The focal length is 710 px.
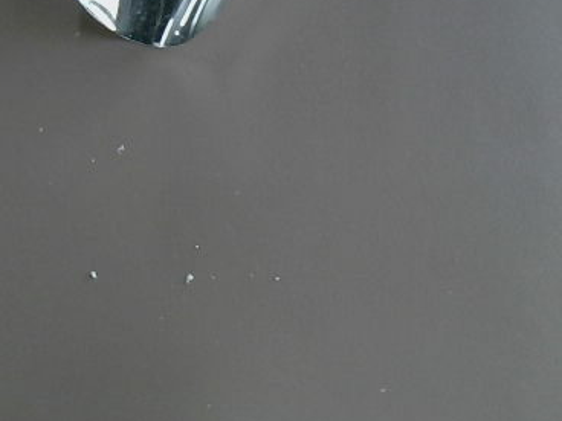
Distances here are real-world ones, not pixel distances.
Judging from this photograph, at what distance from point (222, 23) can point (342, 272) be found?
0.120m

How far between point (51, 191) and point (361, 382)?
15.4cm

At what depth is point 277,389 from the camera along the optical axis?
0.296 m

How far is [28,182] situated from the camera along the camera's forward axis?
305 mm

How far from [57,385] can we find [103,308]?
37 millimetres

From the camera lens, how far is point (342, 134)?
0.301m

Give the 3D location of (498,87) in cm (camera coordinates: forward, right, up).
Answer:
(30.0, 9.3, 5.3)

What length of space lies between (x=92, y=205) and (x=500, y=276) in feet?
0.575

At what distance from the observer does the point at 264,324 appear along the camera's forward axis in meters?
0.297

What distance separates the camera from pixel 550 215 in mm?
296

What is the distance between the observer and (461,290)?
29.5 cm

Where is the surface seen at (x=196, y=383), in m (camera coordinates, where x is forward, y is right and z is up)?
(0.297, -0.035, -0.072)

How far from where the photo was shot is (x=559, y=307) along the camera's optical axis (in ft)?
0.962

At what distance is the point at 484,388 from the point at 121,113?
192 mm

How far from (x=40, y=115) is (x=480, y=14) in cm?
19.5

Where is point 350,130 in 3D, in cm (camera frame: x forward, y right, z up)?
(30.1, 3.0, 3.4)

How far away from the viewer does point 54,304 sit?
0.301 metres

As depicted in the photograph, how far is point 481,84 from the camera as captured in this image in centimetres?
30.0
